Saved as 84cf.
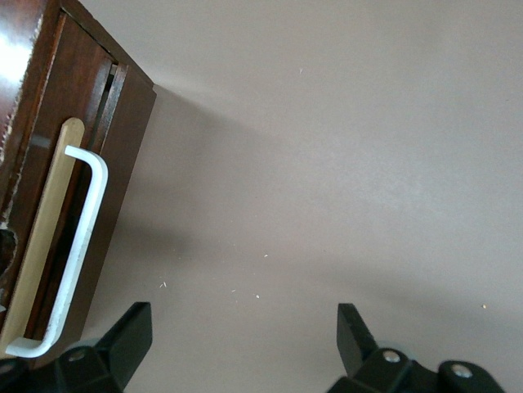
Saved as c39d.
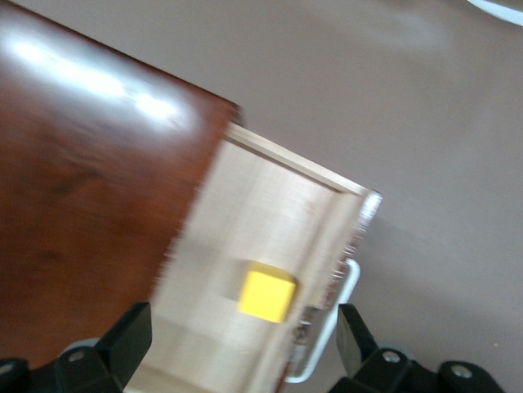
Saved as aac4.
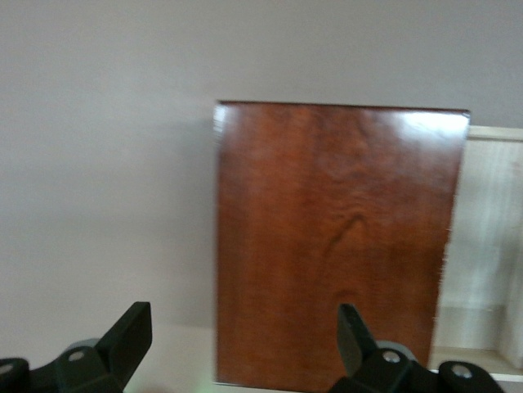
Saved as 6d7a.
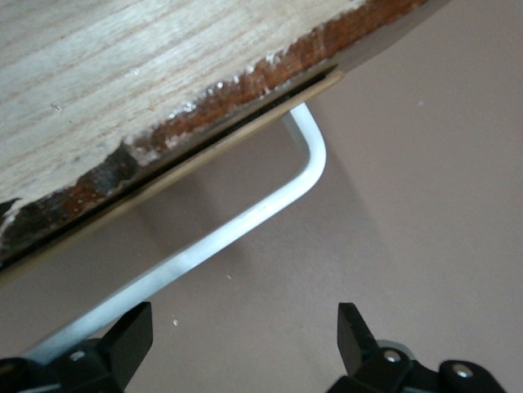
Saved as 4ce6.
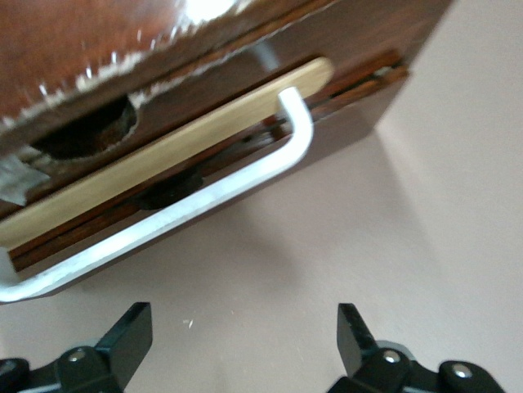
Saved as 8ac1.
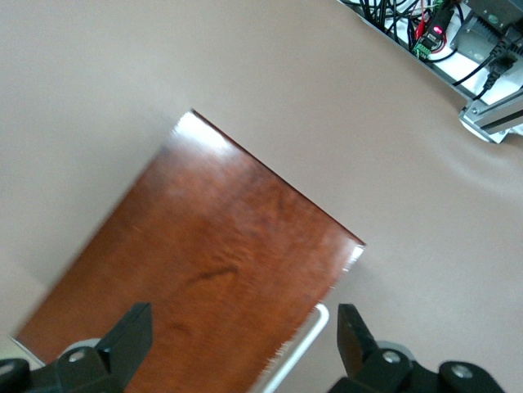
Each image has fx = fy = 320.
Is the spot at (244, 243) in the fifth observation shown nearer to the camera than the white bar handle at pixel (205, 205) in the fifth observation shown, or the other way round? white bar handle at pixel (205, 205) in the fifth observation shown
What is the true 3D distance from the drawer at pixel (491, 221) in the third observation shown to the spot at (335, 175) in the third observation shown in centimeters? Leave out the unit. 25.2
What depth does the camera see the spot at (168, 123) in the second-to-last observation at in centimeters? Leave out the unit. 13.0
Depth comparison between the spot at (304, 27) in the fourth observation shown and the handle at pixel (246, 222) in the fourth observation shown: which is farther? handle at pixel (246, 222) in the fourth observation shown
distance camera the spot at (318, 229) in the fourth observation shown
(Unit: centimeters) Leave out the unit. 27.3
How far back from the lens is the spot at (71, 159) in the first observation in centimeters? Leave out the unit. 24.0
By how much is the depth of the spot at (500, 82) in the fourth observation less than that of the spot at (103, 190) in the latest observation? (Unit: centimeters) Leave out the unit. 27.1
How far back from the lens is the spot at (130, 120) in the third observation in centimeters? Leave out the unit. 55.1
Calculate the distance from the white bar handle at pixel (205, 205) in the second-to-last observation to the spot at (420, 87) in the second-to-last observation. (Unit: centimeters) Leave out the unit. 26.1
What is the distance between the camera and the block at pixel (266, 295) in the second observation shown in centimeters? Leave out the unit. 34.9
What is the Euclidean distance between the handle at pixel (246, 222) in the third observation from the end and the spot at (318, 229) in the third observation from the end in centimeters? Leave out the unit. 14.9
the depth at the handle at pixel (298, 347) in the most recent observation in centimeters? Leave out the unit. 41.5
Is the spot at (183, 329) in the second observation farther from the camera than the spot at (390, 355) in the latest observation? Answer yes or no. yes
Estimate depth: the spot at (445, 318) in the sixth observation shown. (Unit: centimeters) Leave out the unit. 55.4
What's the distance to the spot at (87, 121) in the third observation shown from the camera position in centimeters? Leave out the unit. 55.7
